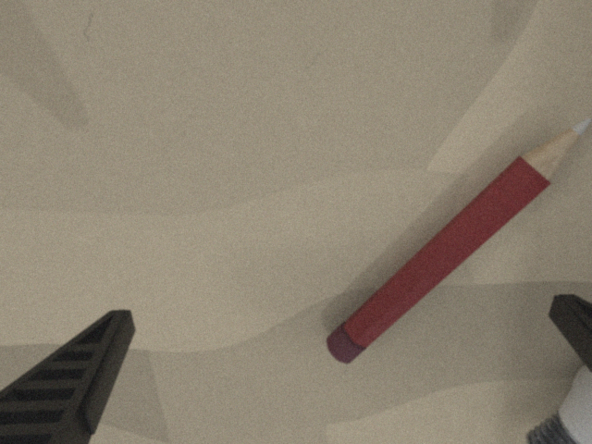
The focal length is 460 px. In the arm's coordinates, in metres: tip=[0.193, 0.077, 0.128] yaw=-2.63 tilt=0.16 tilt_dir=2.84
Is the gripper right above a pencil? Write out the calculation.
Pencil: pixel (453, 244)
Where the gripper would land: (315, 222)
Gap right in the image ≈ 0.033 m
Gap up in the image ≈ -0.005 m
Image right, in the arm's axes = (cos(yaw), sin(yaw)) = (cos(-2.63), sin(-2.63)) = (-0.872, -0.490)
Image up, in the arm's axes = (-sin(yaw), cos(yaw)) = (0.490, -0.872)
Move = gap right × image right + gap up × image up = 0.033 × (-0.872, -0.490) + (-0.005) × (0.490, -0.872) = (-0.031, -0.012) m
Target = tip + move = (0.193, 0.077) + (-0.031, -0.012) = (0.162, 0.065) m
Distance to move = √((-0.031)² + (-0.012)²) = 0.033 m
Lined up (within 0.02 m)? 0.033 ≥ 0.02, so no
